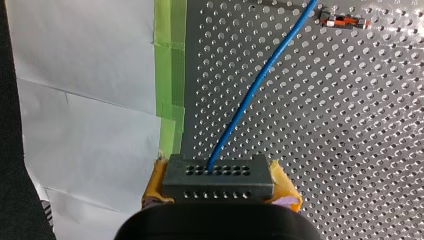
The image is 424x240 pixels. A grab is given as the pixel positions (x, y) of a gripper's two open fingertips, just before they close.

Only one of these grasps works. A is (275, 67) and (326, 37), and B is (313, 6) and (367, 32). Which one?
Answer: B

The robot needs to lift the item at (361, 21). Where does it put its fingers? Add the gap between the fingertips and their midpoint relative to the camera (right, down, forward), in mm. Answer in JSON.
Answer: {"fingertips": [[335, 40], [343, 2]], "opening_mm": 34, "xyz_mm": [120, -101, 287]}

